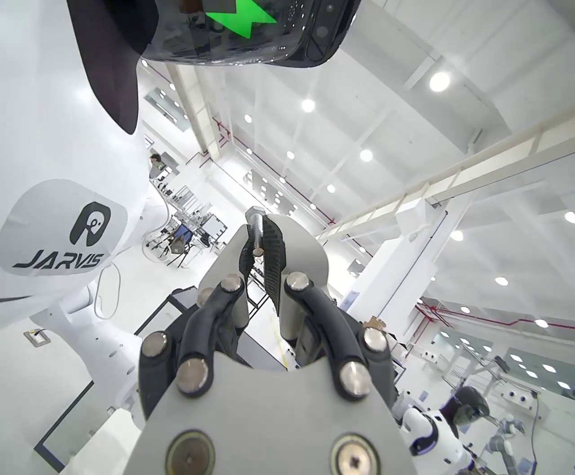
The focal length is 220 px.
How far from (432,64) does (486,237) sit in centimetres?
389.1

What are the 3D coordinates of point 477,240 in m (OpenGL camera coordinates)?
(4.801, -0.224, -4.816)

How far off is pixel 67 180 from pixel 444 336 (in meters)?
8.471

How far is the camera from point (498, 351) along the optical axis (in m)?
5.543

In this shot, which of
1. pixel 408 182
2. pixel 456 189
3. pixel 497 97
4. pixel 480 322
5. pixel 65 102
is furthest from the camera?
pixel 480 322

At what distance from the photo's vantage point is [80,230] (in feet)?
0.489

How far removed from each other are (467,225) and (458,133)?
2.113 meters

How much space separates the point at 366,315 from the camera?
4.458 meters

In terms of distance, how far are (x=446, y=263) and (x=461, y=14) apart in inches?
220.27

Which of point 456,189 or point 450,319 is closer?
point 456,189

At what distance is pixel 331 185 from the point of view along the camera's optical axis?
689.9 centimetres

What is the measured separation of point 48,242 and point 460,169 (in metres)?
5.761

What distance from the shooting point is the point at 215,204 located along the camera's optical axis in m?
7.427

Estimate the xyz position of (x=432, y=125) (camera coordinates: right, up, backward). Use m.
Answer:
(3.036, 2.031, -3.946)

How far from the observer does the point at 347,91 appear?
4310mm

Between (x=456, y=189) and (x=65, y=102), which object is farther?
(x=456, y=189)

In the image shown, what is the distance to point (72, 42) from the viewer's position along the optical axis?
118mm

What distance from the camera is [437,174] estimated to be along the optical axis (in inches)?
177.72

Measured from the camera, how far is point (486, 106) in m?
3.423

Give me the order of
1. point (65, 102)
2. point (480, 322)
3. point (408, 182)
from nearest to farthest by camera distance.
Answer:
point (65, 102) → point (408, 182) → point (480, 322)

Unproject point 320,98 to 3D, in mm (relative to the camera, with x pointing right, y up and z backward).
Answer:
(1009, 2988, -4758)

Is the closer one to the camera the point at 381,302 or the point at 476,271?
the point at 381,302

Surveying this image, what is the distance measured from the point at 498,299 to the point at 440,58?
6508 millimetres
